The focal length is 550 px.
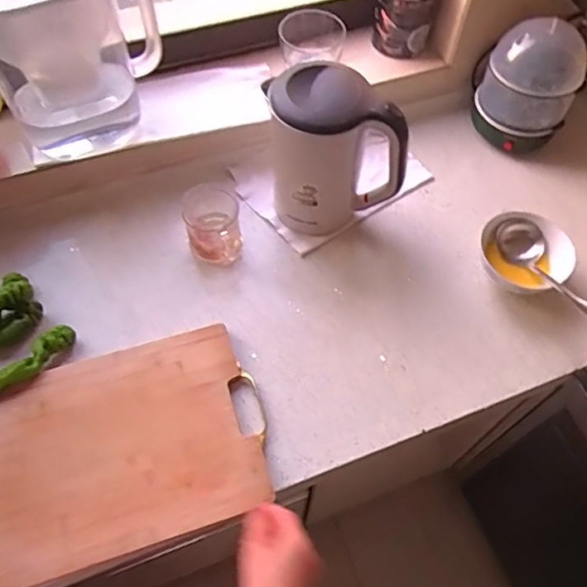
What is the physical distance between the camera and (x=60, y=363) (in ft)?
2.530

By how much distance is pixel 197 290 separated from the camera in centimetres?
85.2

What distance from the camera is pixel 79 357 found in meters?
0.786

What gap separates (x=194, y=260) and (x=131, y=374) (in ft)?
0.682

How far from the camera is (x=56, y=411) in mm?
717

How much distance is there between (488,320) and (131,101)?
0.631 m

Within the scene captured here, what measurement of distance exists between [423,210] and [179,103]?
433mm

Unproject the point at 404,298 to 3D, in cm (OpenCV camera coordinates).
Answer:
(17.0, 0.8, 84.6)

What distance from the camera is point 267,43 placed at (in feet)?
3.147

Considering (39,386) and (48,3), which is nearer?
(48,3)

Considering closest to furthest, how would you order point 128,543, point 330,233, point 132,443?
point 128,543, point 132,443, point 330,233

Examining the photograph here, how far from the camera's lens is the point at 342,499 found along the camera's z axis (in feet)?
4.357

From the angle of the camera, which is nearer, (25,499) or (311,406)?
(25,499)

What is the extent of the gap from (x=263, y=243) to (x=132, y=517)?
1.406 ft

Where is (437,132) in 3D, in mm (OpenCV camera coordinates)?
(258, -289, 988)

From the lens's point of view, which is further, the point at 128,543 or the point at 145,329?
the point at 145,329

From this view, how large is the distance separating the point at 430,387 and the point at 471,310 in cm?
14.3

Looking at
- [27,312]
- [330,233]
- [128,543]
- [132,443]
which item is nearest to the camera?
[128,543]

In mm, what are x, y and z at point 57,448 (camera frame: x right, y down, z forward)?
(-295, 194, 696)

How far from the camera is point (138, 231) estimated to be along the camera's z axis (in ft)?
2.955

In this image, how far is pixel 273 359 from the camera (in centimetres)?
78.4

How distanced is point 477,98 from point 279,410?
65.6 cm

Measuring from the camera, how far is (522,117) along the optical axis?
3.110 ft
